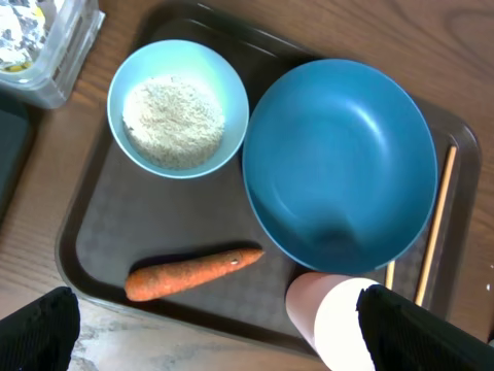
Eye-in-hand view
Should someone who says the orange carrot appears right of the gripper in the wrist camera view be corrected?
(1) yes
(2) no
(1) yes
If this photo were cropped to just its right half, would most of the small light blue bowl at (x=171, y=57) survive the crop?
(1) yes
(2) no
(2) no
